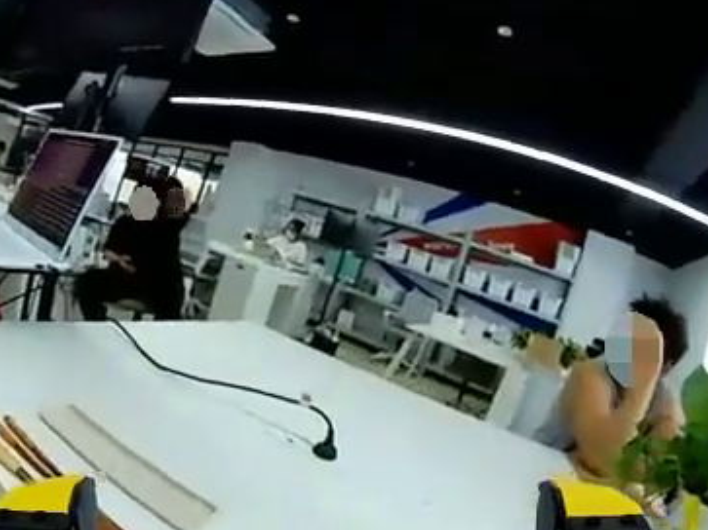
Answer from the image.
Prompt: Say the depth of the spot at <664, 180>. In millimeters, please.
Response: That's 2946 millimeters.

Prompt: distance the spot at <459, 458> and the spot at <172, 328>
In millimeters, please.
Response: 681 millimeters or so.

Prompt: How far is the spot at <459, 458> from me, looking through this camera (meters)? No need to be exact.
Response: 0.69 meters from the camera.

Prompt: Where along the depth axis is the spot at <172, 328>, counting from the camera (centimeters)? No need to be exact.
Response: Around 87 centimeters.

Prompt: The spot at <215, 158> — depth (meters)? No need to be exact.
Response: It's about 5.71 meters away.

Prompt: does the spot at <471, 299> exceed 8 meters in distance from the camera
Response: No

